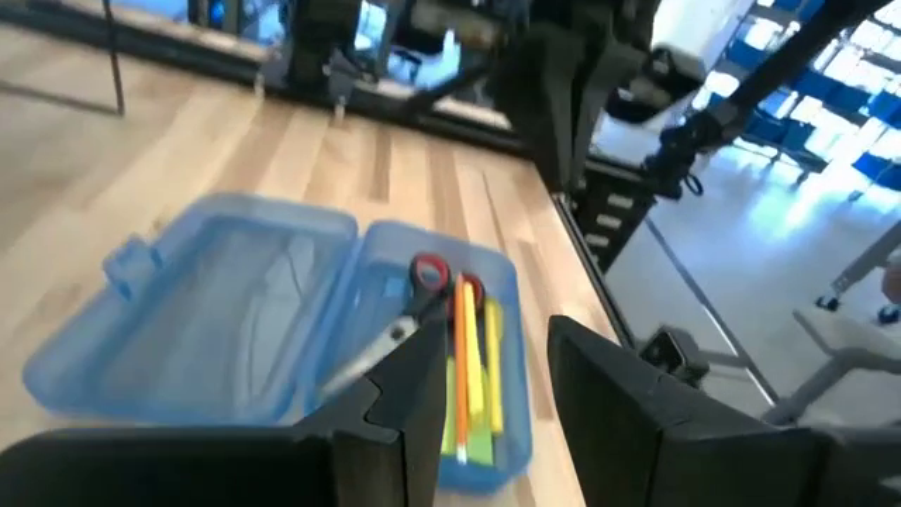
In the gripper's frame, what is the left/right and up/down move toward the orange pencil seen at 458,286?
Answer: left 0.8 cm; down 10.4 cm
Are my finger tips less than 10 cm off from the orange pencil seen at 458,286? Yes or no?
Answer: no
